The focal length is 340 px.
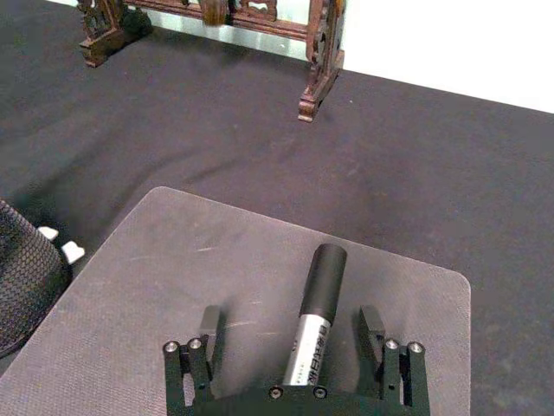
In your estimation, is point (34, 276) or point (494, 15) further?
point (494, 15)

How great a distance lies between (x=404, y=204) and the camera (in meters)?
0.247

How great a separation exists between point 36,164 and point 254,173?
18.3 cm

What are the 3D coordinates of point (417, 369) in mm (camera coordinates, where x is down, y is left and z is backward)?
(61, -54, -127)

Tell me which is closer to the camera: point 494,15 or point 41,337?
point 41,337

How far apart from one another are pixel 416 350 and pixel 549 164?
0.747 ft

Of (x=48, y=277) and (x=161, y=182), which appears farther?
(x=161, y=182)

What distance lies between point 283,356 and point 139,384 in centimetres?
7.5

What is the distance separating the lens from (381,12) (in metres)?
0.308

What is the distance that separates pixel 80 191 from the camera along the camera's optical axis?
0.260m

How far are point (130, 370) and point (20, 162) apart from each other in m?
0.212

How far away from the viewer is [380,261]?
218 mm

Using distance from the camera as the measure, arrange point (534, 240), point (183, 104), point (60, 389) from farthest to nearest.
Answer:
point (183, 104)
point (534, 240)
point (60, 389)

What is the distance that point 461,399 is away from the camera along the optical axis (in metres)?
0.170

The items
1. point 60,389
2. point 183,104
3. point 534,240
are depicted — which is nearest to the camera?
point 60,389

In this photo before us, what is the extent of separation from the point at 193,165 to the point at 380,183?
148 millimetres

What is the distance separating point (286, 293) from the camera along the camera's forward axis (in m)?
0.205

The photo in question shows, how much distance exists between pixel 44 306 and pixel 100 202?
3.37 inches

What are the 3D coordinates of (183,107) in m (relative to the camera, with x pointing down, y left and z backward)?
(-0.096, 0.088, -0.325)

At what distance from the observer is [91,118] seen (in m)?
0.318

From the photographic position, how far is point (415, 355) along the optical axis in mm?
132

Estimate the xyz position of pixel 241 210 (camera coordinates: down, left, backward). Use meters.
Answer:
(0.001, 0.024, -0.245)

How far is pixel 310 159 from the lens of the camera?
0.278 meters
